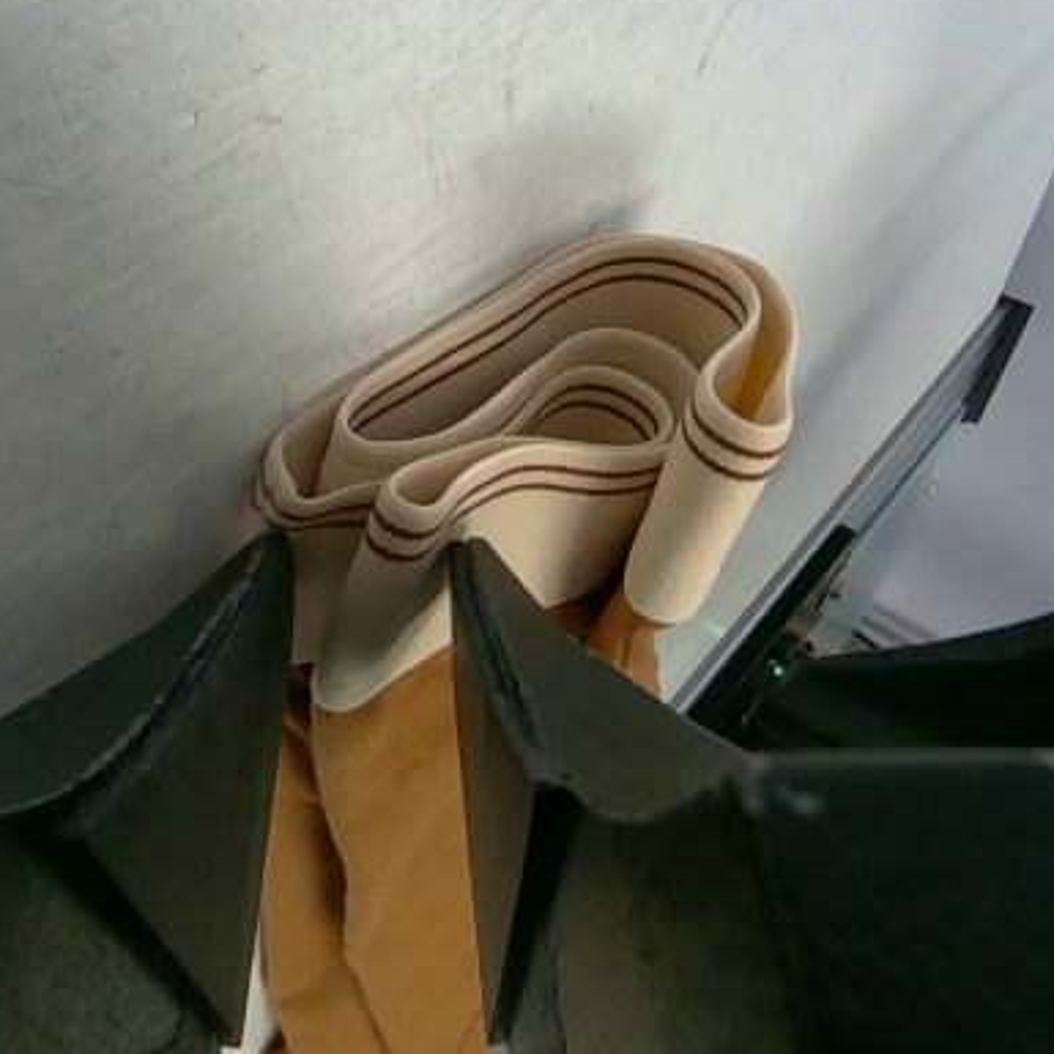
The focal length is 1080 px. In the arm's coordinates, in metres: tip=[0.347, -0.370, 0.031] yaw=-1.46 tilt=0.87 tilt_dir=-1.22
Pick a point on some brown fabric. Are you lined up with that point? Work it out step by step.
Brown fabric: pixel (368, 904)
Spot straight below the gripper: (371, 555)
Gap right in the picture ≈ -0.011 m
Gap up in the picture ≈ -0.075 m
Picture right, in the arm's axes = (cos(yaw), sin(yaw)) = (cos(-1.46), sin(-1.46)) = (0.111, -0.994)
Picture up, in the arm's axes = (-sin(yaw), cos(yaw)) = (0.994, 0.111)
Move = gap right × picture right + gap up × picture up = -0.011 × (0.111, -0.994) + (-0.075) × (0.994, 0.111) = (-0.076, 0.003) m
Target = tip + move = (0.347, -0.370) + (-0.076, 0.003) = (0.271, -0.367) m
Length of the move = √((-0.076)² + 0.003²) = 0.076 m
Lined up (within 0.02 m)? 0.076 ≥ 0.02, so no
